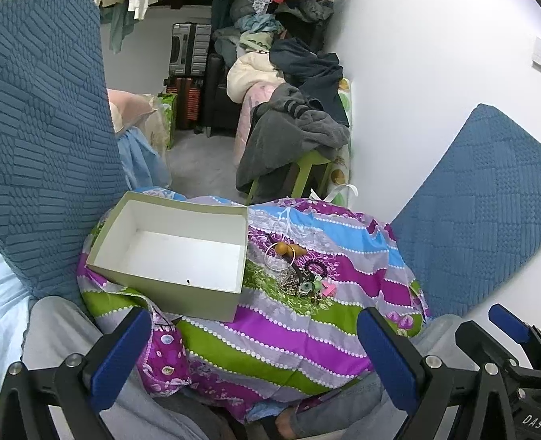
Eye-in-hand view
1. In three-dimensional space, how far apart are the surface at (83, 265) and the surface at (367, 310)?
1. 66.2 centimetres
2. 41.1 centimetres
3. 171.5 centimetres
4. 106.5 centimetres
2
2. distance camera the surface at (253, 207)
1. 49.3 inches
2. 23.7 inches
2
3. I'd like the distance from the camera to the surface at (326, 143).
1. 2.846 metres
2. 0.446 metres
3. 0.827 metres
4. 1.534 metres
3
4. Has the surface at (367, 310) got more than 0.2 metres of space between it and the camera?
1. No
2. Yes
1
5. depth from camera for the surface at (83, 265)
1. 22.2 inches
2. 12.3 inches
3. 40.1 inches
2
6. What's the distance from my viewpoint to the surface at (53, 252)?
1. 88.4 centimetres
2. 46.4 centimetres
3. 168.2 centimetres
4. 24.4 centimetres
4
